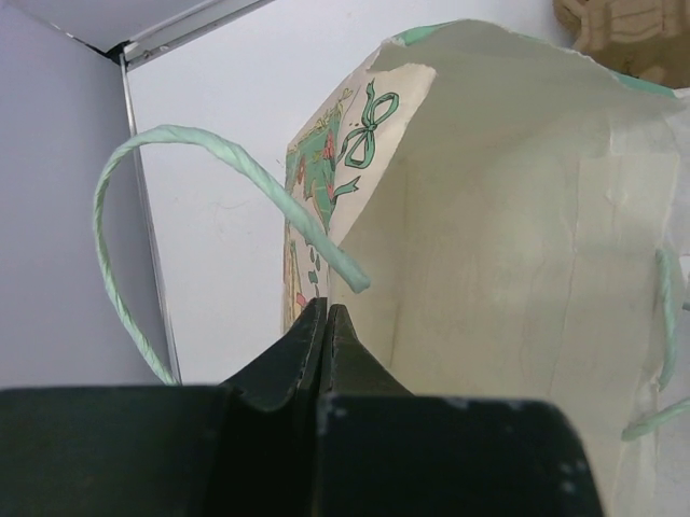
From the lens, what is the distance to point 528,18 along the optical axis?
40.2cm

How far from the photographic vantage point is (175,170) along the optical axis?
1.780 feet

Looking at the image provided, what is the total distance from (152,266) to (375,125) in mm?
539

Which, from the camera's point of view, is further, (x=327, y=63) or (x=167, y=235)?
(x=167, y=235)

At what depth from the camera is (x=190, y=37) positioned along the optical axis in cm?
54.3

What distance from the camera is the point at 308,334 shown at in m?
0.109

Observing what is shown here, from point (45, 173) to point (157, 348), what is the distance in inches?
9.87

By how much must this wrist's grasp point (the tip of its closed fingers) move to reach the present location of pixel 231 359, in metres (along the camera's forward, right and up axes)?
(0.359, -0.129, -0.098)

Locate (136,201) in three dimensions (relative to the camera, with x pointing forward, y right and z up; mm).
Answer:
(601, -294, 88)

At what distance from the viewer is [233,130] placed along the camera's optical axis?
513 millimetres

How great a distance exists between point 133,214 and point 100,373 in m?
0.219

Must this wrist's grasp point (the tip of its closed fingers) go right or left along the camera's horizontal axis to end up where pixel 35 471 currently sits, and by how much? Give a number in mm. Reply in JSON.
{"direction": "left", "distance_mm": 17}

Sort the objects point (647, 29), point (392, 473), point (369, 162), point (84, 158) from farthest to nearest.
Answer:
point (84, 158), point (647, 29), point (369, 162), point (392, 473)

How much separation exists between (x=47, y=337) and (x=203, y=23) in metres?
0.420

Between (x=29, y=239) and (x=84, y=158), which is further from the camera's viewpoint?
(x=84, y=158)

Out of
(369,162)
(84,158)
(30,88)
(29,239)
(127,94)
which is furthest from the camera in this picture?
(127,94)

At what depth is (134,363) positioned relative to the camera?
21.35 inches

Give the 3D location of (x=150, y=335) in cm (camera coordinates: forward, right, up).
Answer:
(56.7, -25.9, -9.7)

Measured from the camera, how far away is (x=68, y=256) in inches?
19.14

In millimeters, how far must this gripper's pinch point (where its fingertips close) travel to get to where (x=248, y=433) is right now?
104

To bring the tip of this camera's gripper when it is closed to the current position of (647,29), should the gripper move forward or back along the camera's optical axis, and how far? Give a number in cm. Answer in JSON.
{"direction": "forward", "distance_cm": 16.1}

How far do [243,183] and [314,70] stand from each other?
0.153m

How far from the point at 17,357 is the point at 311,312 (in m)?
0.429

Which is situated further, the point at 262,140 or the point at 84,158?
the point at 84,158

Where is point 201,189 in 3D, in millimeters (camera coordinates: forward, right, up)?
(528, -177, 93)

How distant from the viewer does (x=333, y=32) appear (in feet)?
1.542

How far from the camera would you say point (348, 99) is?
0.503 ft
